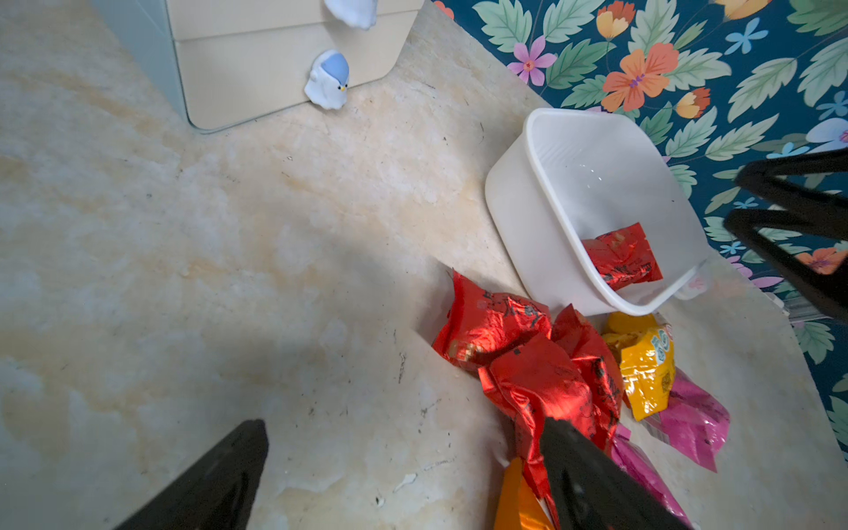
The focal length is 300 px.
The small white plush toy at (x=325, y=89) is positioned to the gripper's left.
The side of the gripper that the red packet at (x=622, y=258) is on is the right.
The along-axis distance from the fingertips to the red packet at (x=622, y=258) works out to 17.1 cm.
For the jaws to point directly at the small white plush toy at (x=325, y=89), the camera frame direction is up.
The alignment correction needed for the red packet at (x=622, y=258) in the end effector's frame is 18.4 cm right and 2.3 cm down.
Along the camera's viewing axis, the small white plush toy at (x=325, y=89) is 19.1 cm out.
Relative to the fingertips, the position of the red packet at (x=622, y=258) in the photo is higher.
